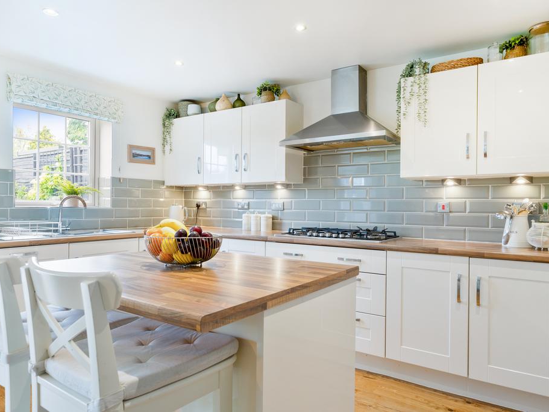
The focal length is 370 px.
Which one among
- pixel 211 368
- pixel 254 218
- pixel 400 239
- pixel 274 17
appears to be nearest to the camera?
pixel 211 368

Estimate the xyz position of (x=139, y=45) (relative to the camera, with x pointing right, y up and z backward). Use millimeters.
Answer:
(-1025, 1219, -2854)

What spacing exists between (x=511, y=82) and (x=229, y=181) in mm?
2567

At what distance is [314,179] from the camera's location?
367 centimetres

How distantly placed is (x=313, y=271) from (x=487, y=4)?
6.34ft

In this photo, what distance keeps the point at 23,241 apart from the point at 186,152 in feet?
6.45

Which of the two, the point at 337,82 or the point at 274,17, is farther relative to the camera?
the point at 337,82

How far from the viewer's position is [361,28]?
2.53 metres

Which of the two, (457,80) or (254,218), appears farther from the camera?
(254,218)

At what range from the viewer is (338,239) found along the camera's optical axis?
2870mm

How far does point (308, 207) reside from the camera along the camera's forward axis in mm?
3698

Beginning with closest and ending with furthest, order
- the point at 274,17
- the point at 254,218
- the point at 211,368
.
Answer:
the point at 211,368 → the point at 274,17 → the point at 254,218

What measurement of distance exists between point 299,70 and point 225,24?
0.99m

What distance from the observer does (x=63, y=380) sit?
1056 mm

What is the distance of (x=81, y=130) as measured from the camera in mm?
3824

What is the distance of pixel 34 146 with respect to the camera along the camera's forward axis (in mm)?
3441

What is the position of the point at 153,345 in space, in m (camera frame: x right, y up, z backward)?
(-0.39, -0.45, -1.20)

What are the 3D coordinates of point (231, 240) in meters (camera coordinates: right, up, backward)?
(-0.39, -0.32, -3.45)

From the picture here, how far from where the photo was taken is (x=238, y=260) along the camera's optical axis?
1.79 m

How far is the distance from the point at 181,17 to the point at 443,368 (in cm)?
285

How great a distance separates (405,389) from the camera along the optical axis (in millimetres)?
2531

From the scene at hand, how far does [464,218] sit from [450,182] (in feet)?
0.99

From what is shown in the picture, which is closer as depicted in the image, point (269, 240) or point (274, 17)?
point (274, 17)
